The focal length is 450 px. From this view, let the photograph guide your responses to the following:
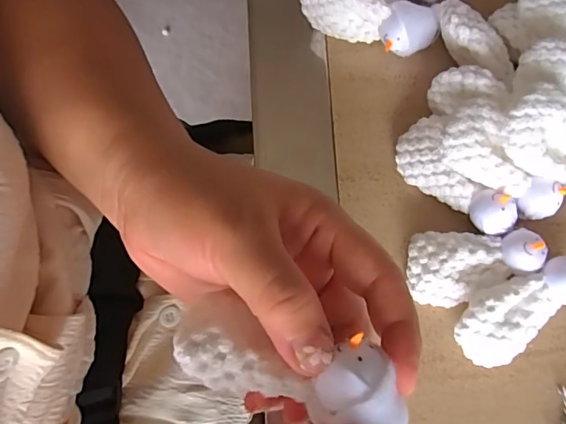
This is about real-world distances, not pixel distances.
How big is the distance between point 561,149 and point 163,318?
0.839 ft

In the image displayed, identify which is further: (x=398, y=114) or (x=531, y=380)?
(x=398, y=114)

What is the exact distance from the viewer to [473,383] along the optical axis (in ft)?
0.769

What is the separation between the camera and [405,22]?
25.7cm

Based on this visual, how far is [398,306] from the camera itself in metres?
0.155

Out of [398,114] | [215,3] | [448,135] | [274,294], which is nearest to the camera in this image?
[274,294]

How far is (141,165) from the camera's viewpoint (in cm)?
18.4

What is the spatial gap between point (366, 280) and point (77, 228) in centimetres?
17.2

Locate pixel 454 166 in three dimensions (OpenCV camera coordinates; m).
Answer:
(0.093, -0.024, 0.228)

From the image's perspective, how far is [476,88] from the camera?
231mm

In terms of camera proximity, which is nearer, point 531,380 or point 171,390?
point 531,380

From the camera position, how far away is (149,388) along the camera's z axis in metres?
0.287

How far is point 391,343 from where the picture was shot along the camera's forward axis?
15.0 centimetres

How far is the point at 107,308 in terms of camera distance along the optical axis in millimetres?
285

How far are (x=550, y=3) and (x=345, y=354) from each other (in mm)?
231

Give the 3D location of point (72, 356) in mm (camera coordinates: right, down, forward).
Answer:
(-97, 69, 232)

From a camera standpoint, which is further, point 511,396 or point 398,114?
point 398,114

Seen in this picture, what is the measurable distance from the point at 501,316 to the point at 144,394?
0.702 ft

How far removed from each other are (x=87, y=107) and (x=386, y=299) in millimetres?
150

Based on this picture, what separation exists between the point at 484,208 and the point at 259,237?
0.454 feet

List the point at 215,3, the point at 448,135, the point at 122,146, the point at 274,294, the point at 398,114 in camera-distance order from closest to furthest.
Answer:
the point at 274,294, the point at 122,146, the point at 448,135, the point at 398,114, the point at 215,3

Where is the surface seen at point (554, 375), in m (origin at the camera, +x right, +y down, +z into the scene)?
(0.152, 0.092, 0.227)

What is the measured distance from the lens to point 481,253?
22.7 centimetres
